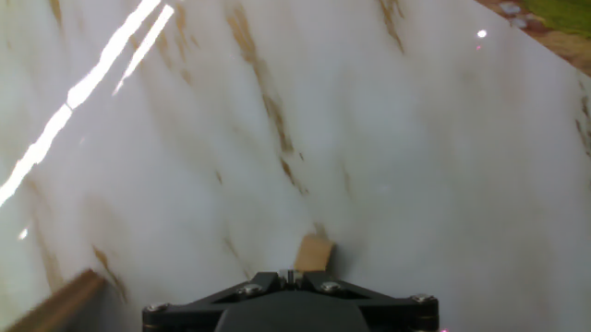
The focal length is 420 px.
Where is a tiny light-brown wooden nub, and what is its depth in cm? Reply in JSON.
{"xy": [317, 245], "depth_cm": 26.4}
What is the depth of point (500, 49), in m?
0.253
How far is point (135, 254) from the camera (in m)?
0.290
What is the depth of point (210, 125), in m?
0.283
